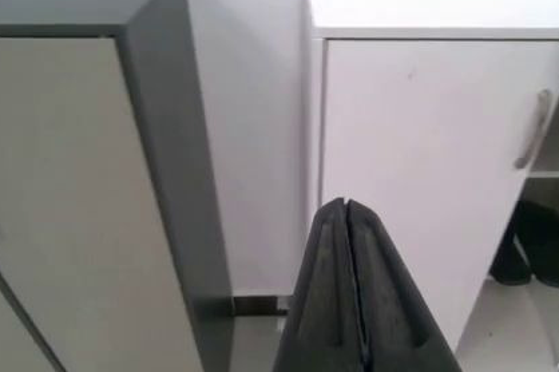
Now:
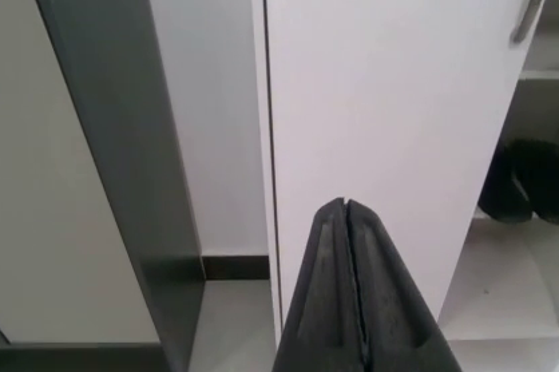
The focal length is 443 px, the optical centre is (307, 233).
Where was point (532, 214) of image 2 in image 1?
[532, 277]
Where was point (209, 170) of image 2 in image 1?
[245, 226]
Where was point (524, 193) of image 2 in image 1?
[526, 259]
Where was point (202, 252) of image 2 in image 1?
[233, 292]
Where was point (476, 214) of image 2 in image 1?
[484, 277]
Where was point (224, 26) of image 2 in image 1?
[265, 111]
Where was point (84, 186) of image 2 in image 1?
[161, 270]
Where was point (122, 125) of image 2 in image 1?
[189, 214]
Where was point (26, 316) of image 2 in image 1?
[93, 364]
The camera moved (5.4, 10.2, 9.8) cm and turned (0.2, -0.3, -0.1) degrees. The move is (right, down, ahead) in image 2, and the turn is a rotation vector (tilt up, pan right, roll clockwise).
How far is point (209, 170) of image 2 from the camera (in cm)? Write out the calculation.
Match in image 1: (245, 226)
Lens distortion: small
Corrected for the turn = (245, 226) rotated by (-0.2, 0.3, 0.1) degrees = (247, 227)
Parallax in y = 227 - 170 = 57 px
Pixels from centre = 227 - 233 = -6 px
Depth = (focal length · move down - pixels from centre · move ahead) / parallax = (443 · 10.2 - (-6) · 9.8) / 57 = (4518.6 - (-58.8)) / 57 = 4577.4 / 57 = 80.3 cm
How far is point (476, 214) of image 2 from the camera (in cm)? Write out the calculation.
Match in image 1: (484, 277)
Lens distortion: small
Corrected for the turn = (484, 277) rotated by (-0.2, 0.3, 0.1) degrees = (487, 279)
Parallax in y = 279 - 214 = 65 px
Pixels from centre = 279 - 233 = 46 px
Depth = (focal length · move down - pixels from centre · move ahead) / parallax = (443 · 10.2 - 46 · 9.8) / 65 = (4518.6 - 450.8) / 65 = 4067.8 / 65 = 62.6 cm
